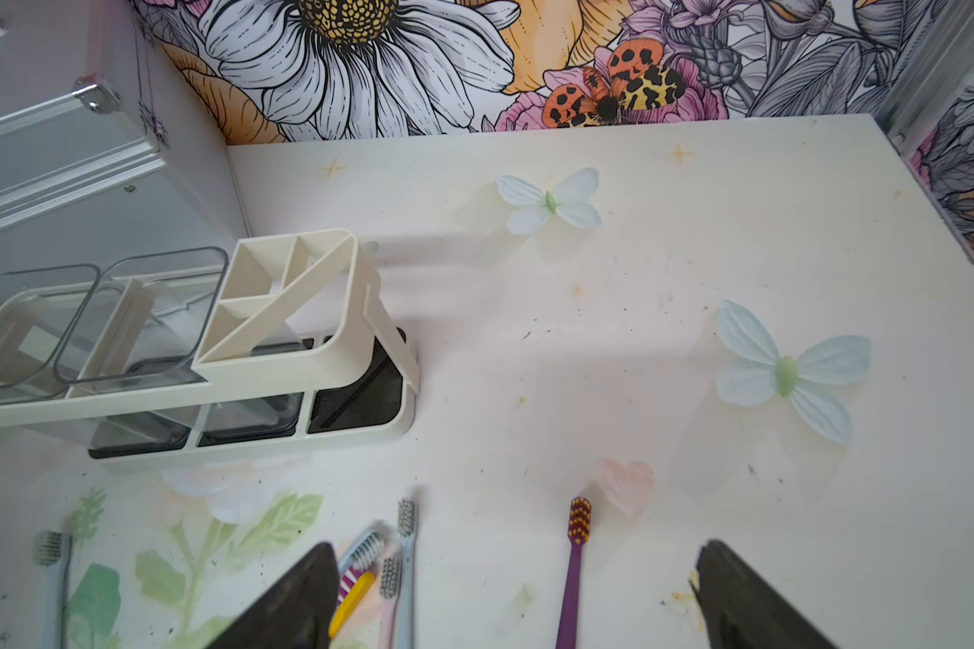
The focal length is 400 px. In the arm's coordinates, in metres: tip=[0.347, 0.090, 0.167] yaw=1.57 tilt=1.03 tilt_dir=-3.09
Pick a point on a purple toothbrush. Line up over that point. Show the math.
Purple toothbrush: pixel (573, 574)
Spot straight below the gripper: (545, 583)
Gap right in the picture: about 0.016 m
Gap up in the picture: about 0.005 m
Picture right, in the arm's axes = (cos(yaw), sin(yaw)) = (cos(1.57), sin(1.57)) = (0.001, 1.000)
Picture up, in the arm's axes = (-sin(yaw), cos(yaw)) = (-1.000, 0.001)
Move = gap right * picture right + gap up * picture up = 0.016 * (0.001, 1.000) + 0.005 * (-1.000, 0.001) = (-0.005, 0.016) m
New position = tip + move = (0.347, 0.090) + (-0.005, 0.016) = (0.342, 0.106) m
Distance to move = sqrt((-0.005)^2 + 0.016^2) = 0.017 m
Lined up to begin with (within 0.02 m)? 0.017 < 0.02, so yes
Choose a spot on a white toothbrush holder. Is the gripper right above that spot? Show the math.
White toothbrush holder: pixel (284, 303)
Spot straight below the gripper: (545, 583)
Gap right in the picture: about -0.130 m
Gap up in the picture: about 0.116 m
Picture right, in the arm's axes = (cos(yaw), sin(yaw)) = (cos(1.57), sin(1.57)) = (0.001, 1.000)
Picture up, in the arm's axes = (-sin(yaw), cos(yaw)) = (-1.000, 0.001)
Move = gap right * picture right + gap up * picture up = -0.130 * (0.001, 1.000) + 0.116 * (-1.000, 0.001) = (-0.116, -0.130) m
New position = tip + move = (0.347, 0.090) + (-0.116, -0.130) = (0.231, -0.040) m
Distance to move = sqrt((-0.116)^2 + (-0.130)^2) = 0.174 m
Lined up (within 0.02 m)? 0.174 >= 0.02, so no
